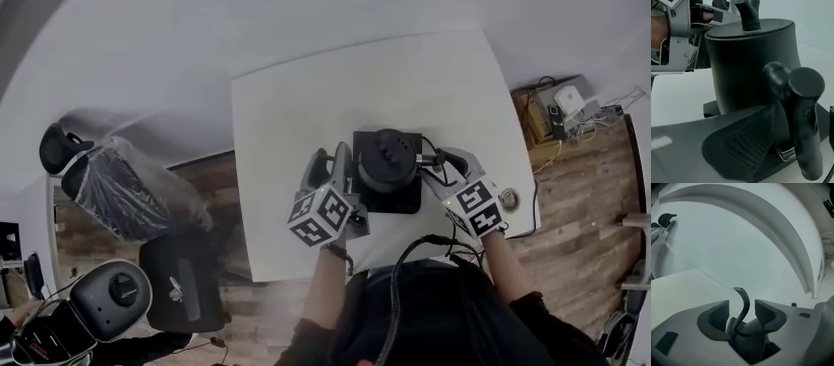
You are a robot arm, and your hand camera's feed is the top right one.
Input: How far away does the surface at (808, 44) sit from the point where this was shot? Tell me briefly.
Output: The surface at (808, 44) appears at a camera distance of 47.5 cm.
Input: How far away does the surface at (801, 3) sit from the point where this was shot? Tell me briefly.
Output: The surface at (801, 3) appears at a camera distance of 38.9 cm.
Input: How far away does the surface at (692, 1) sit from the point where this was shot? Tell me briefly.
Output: The surface at (692, 1) appears at a camera distance of 17.2 cm.
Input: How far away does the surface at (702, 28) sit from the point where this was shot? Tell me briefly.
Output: The surface at (702, 28) appears at a camera distance of 19.7 cm.
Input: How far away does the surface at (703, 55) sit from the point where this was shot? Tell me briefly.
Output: The surface at (703, 55) appears at a camera distance of 24.1 cm.
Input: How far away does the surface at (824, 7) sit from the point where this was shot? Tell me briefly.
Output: The surface at (824, 7) appears at a camera distance of 30.6 cm.
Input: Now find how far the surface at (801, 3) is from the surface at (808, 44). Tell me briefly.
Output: The Euclidean distance from the surface at (808, 44) to the surface at (801, 3) measures 19.3 cm.
